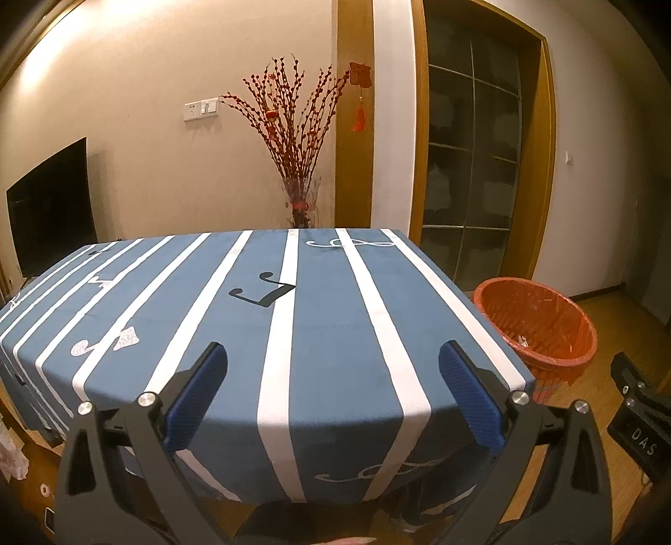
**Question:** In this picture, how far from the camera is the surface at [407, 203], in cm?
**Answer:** About 112.0cm from the camera.

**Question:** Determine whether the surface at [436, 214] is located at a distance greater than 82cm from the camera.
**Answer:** Yes.

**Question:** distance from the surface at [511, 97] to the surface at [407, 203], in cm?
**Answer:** The distance is about 124.3cm.

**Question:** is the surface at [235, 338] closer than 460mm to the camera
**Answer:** Yes.

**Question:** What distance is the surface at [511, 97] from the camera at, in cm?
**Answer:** I'd say 111.5cm.

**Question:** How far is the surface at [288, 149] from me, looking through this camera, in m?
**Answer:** About 0.673m.

